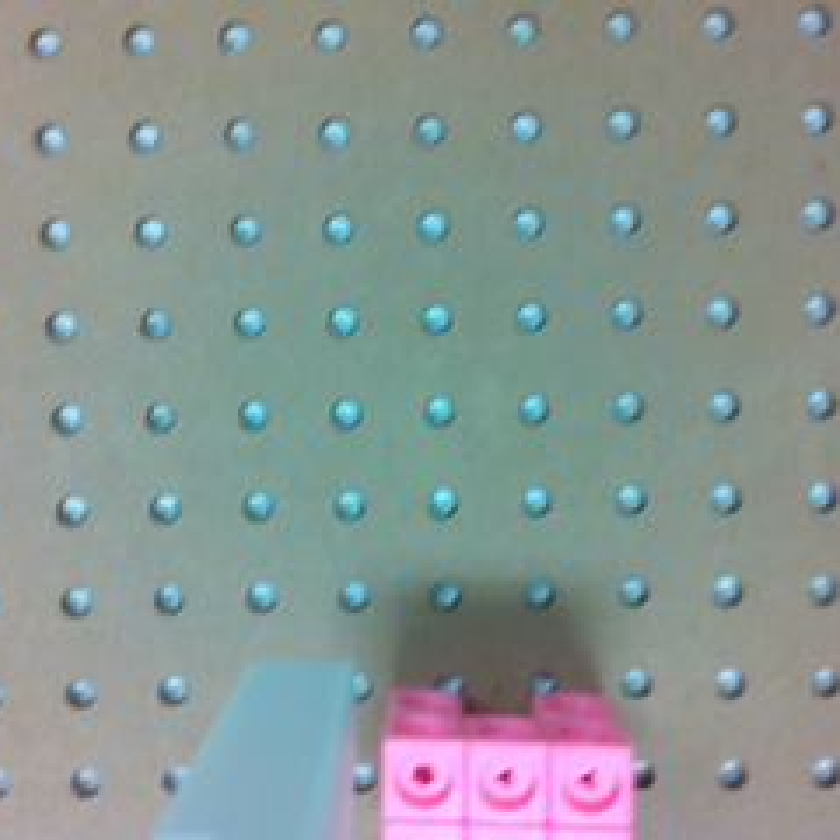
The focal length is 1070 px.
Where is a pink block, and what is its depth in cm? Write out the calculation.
Position in the image: (509, 757)
Opposite edges: (470, 770), (547, 770)
Size in the image = 547 - 470 = 77 px
Physical size ≈ 1.8 cm
Depth = focal length * physical size / size in the image = 1070 * 1.8 / 77 = 25.0 cm
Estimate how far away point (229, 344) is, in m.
0.29
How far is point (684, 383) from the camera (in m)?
0.29
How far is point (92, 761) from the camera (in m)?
0.30
